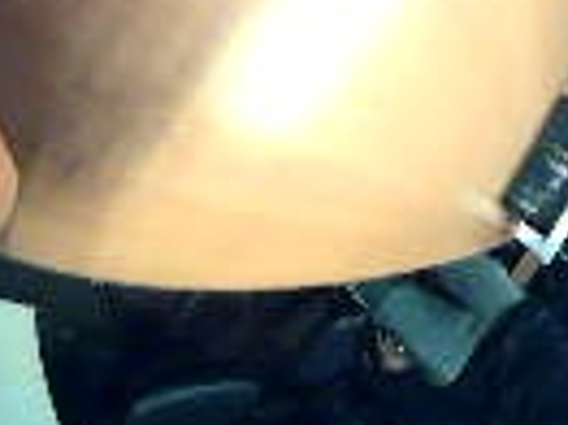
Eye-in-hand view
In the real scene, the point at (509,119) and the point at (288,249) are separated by 16.6in, point to point.
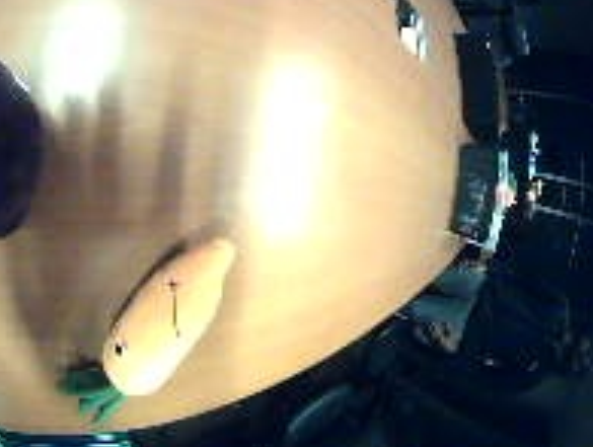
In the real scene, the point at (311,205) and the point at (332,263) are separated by 4.0in, point to point.
